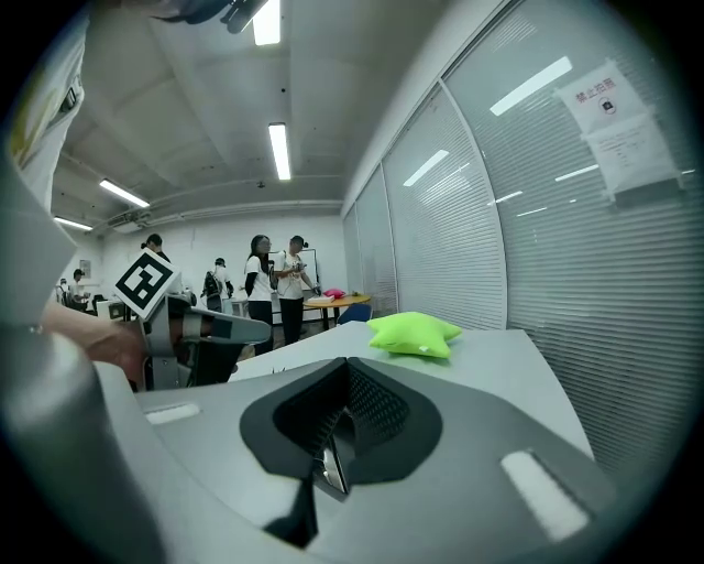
### what is distance of the surface at column 325, row 308 to the camera
Use m.
2.29 meters

### Give me the range from the camera to the surface at column 251, row 162. Use m.
2.54 meters

### Find a pillow and give the pixel.
column 414, row 332

